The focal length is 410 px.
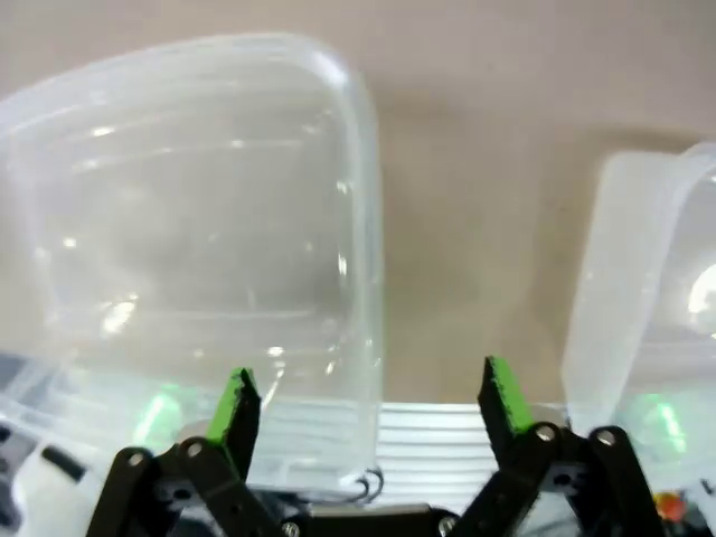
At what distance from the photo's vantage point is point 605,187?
20.7 cm

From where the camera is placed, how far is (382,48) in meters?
0.190

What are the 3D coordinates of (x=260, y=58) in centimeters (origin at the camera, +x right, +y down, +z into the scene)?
(-5.4, -11.9, 19.6)

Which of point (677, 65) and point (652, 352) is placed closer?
point (677, 65)

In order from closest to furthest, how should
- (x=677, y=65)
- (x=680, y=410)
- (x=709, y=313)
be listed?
(x=677, y=65), (x=709, y=313), (x=680, y=410)

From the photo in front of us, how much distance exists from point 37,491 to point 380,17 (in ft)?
1.676

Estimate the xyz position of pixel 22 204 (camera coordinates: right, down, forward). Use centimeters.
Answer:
(-26.9, -5.8, 24.2)

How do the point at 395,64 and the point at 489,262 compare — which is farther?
the point at 489,262

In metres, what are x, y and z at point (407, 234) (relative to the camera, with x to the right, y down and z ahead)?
(0.028, -0.024, 0.231)

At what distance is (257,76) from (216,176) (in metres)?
0.063

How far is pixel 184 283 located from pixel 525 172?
22.5 cm

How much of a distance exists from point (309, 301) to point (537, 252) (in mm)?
144

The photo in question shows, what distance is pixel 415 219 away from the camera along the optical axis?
22.7cm

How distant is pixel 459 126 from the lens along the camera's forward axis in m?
0.203

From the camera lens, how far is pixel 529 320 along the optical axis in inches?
9.72

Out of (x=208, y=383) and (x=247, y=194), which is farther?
(x=208, y=383)

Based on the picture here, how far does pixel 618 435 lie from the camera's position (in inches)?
3.40

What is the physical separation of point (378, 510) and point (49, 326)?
0.353 m

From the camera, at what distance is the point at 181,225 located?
0.239 m

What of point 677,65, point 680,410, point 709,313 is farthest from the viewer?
point 680,410

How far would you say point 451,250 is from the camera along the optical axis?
0.762 feet

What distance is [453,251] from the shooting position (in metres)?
0.232

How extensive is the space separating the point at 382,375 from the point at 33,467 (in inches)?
15.85
